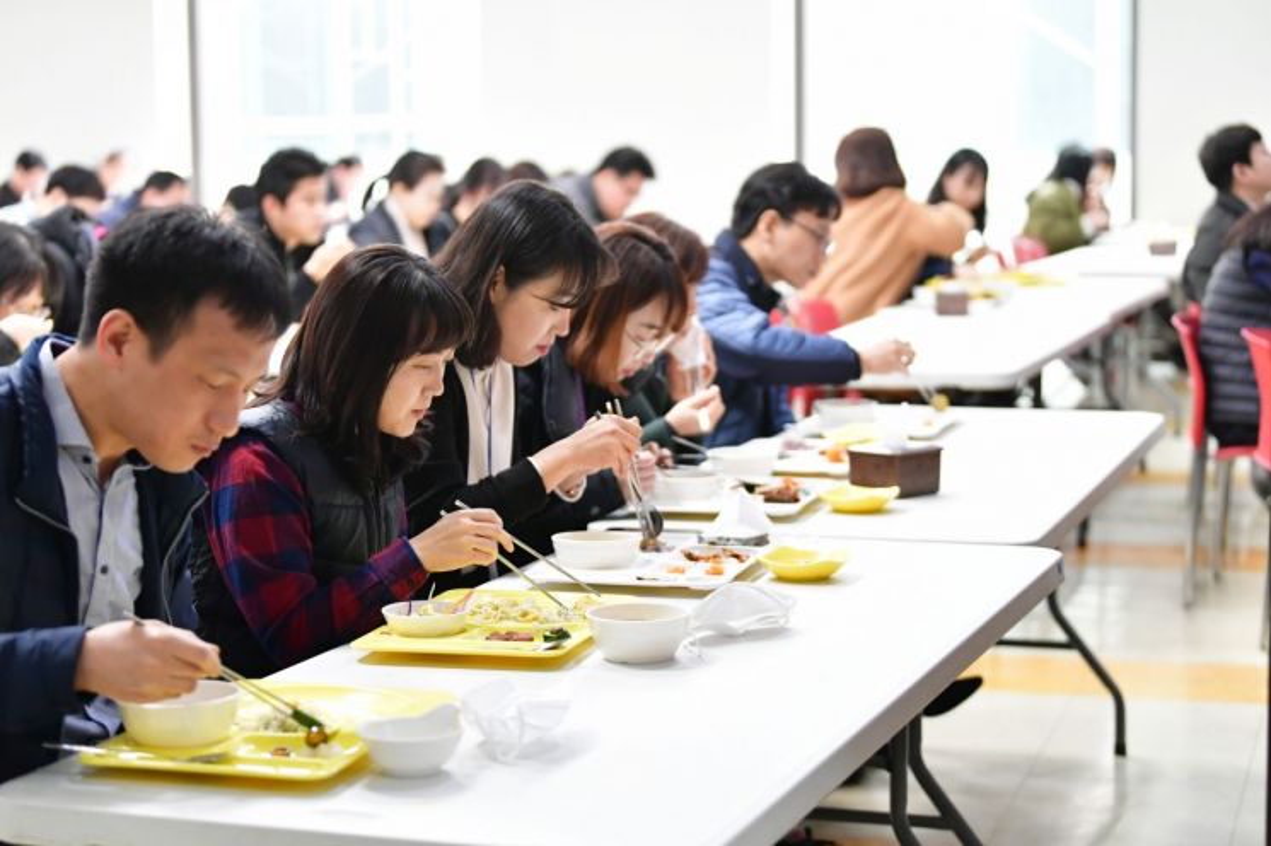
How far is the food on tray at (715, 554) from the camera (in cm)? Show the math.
Edge pixels: (680, 553), (748, 555)
Physical size: about 9.7 cm
Size in the image = sqrt((748 - 680)^2 + (555 - 553)^2) = 68 px
Focal length: about 1910 px
Depth = focal length * physical size / size in the image = 1910 * 9.7 / 68 = 272.5 cm
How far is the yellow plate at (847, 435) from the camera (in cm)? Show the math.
Edge pixels: (825, 440), (875, 429)
Physical size: about 10.4 cm
Size in the image = sqrt((875 - 825)^2 + (440 - 429)^2) = 51 px
Depth = focal length * physical size / size in the image = 1910 * 10.4 / 51 = 389.5 cm
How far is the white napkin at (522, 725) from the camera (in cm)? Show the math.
Edge pixels: (461, 706), (570, 706)
Physical size: about 10.4 cm
Size in the image = 570 - 461 = 109 px
Depth = focal length * physical size / size in the image = 1910 * 10.4 / 109 = 182.2 cm
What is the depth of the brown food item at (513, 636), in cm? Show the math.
Edge pixels: (485, 636), (534, 636)
Physical size: about 5.7 cm
Size in the image = 534 - 485 = 49 px
Depth = focal length * physical size / size in the image = 1910 * 5.7 / 49 = 222.2 cm
